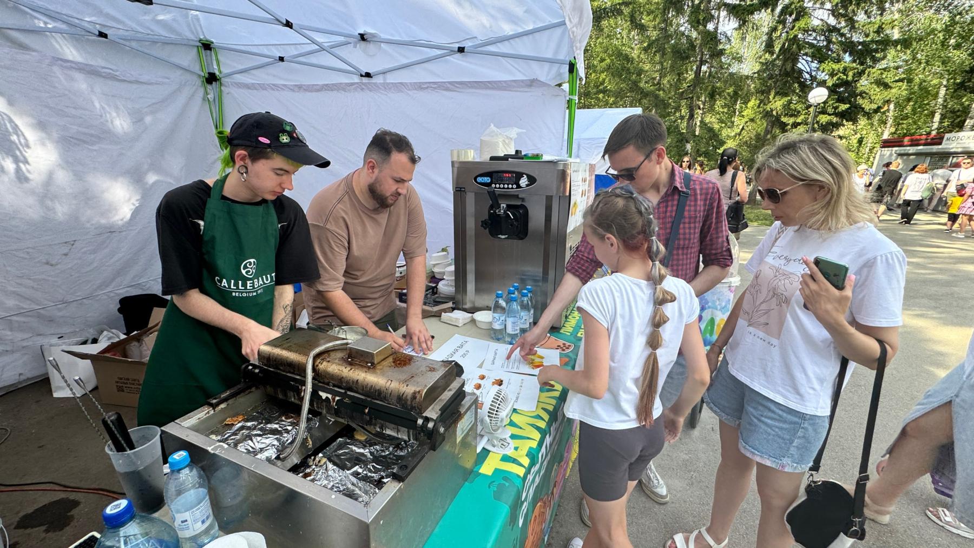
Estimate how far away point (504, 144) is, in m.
2.490
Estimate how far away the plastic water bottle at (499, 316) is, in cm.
208.8
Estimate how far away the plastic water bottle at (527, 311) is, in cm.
213.5
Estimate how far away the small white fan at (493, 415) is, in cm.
132.5
